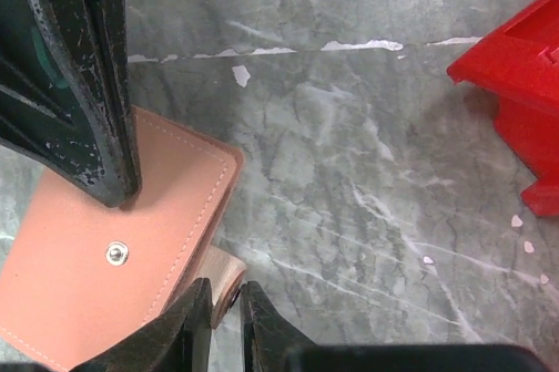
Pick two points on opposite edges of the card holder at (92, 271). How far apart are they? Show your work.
Actual size ≈ 8.9 cm
Opposite edges: (27, 209), (232, 296)
Apparent size = sqrt((232 - 27)^2 + (296 - 209)^2) = 223 px
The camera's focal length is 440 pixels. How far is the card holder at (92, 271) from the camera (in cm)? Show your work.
Depth = focal length * actual size / apparent size = 440 * 8.9 / 223 = 17.6 cm
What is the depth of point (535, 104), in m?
0.11
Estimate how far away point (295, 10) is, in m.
0.17
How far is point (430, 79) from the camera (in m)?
0.17
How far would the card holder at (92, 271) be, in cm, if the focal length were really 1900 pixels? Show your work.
Depth = focal length * actual size / apparent size = 1900 * 8.9 / 223 = 75.8 cm
